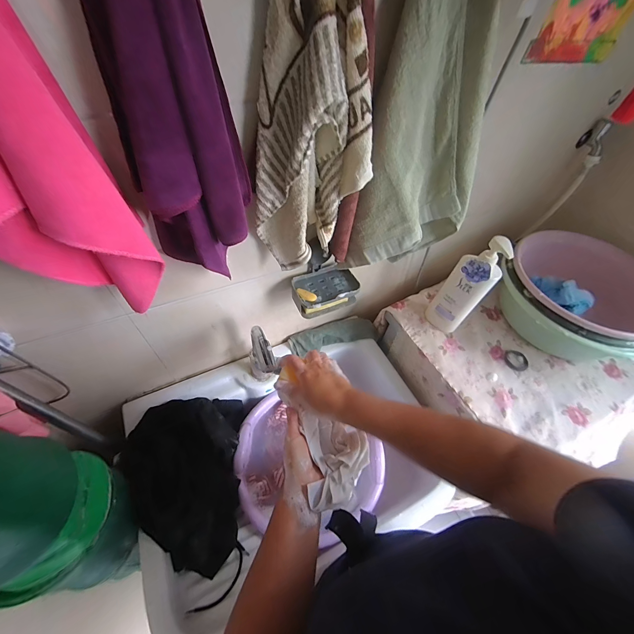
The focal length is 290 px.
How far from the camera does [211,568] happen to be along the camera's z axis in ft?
1.792

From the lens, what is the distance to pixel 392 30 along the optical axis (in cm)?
36.1

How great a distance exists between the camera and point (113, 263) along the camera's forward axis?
381mm

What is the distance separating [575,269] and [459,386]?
52.6cm

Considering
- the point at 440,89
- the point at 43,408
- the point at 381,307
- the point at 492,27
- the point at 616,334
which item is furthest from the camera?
the point at 381,307

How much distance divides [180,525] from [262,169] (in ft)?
2.120

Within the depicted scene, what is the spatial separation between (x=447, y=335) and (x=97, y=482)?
76.0cm

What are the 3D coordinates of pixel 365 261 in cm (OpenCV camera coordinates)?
(8.8, -10.1, 53.2)

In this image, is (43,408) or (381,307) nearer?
(43,408)

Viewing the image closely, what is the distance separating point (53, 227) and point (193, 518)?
550mm

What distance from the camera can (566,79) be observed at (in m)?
0.651

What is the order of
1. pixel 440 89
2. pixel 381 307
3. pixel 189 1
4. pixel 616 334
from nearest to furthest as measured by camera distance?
pixel 189 1 < pixel 440 89 < pixel 616 334 < pixel 381 307

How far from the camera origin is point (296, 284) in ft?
2.050

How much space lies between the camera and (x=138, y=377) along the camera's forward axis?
0.663m

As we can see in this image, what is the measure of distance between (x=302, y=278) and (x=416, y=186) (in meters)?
0.285

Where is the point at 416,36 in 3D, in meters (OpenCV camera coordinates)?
(0.117, -0.329, 0.345)

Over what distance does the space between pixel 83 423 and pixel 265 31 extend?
2.411 feet

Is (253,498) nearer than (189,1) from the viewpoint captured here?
No

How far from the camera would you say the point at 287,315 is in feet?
2.498

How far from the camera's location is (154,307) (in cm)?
53.1

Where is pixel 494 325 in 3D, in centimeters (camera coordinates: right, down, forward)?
(48.0, 2.2, 79.3)

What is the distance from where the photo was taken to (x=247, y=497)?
63.7 centimetres

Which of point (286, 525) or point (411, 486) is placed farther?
point (411, 486)
